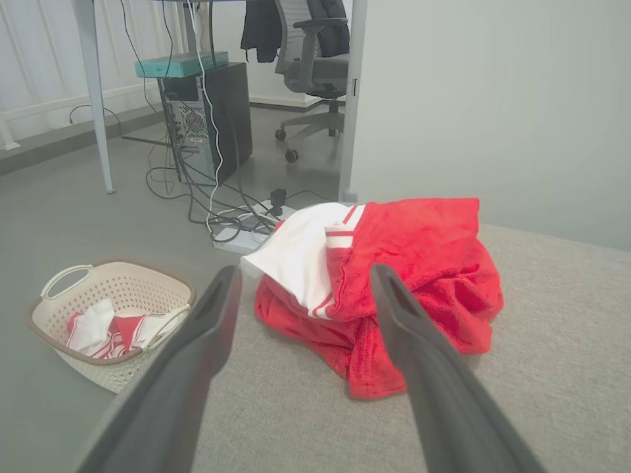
Estimate how far from the lens the garment at (426, 246) is. In millimetres, please. Answer: approximately 247 mm
Tell me if the surface at (68, 326) is nearer to the camera than 300 mm. Reply YES or NO. Answer: NO
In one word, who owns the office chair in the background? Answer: Unknown
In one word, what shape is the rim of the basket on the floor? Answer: Oval
I'd like the distance from the camera to the surface at (259, 178). In millimetres, please. Answer: approximately 1613 mm
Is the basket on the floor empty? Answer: No, there is some fabric inside it.
